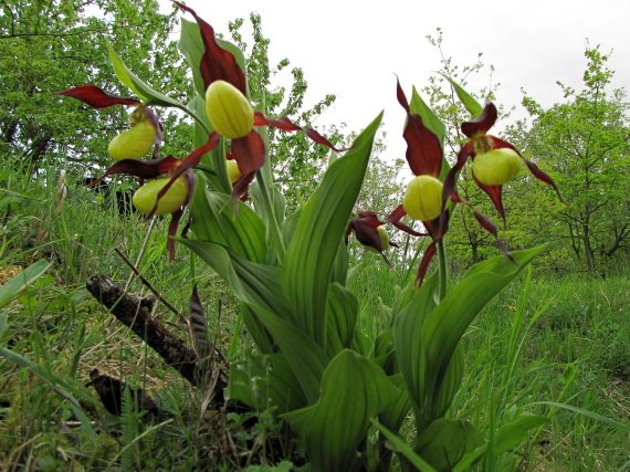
I need to know which of the dead wood log located at [147, 328] and the lady's slipper orchid located at [422, 185] is farther from the camera. Answer in a sentence.
I think the dead wood log.
Depth reading at the green orchid leaf located at [324, 234]? Round it. Tell me briefly.
Depth: 27 cm.
depth from camera for the dark red petal located at [420, 143]
Round it. Tell me briefly.
Estimated at 27 cm.
how long is the thin twig located at [150, 286]
Round it. Tell me briefly.
About 6 cm, I think.
